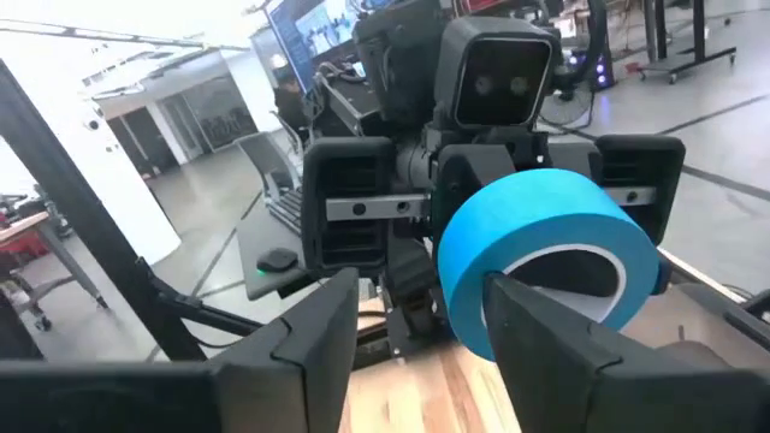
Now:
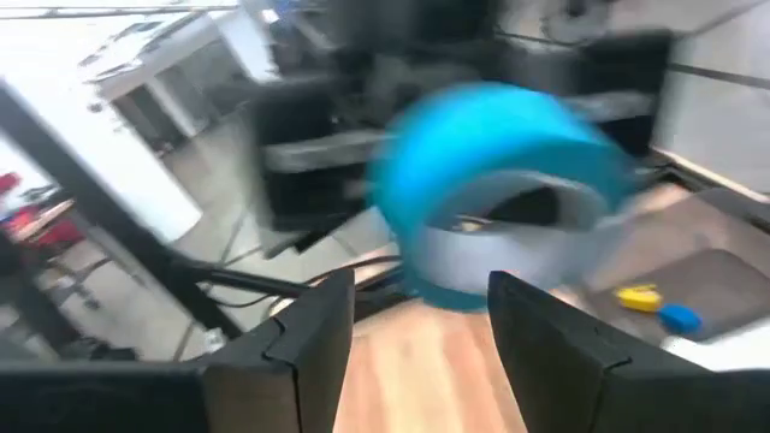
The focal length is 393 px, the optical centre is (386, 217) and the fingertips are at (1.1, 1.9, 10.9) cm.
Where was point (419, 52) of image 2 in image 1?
[462, 130]
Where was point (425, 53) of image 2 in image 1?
[466, 132]
